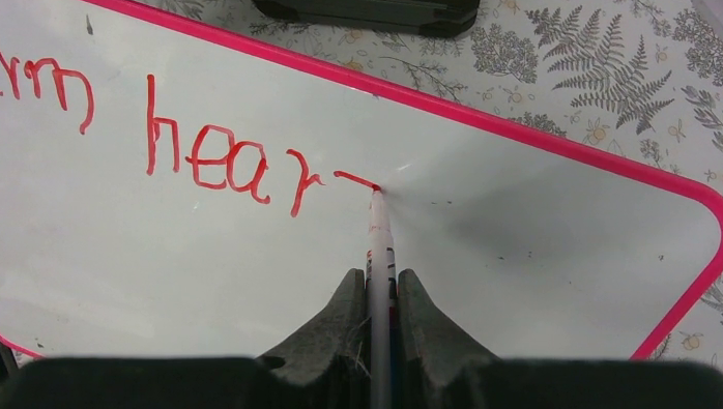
**Question:** What's the distance to the spot at 323,30 from the camera position?
**Answer:** ~44.0 cm

**Question:** What's the distance to the spot at 46,113 from the camera position?
**Answer:** ~23.5 cm

**Question:** What's the distance to the spot at 131,274 from the camera position?
**Answer:** ~27.8 cm

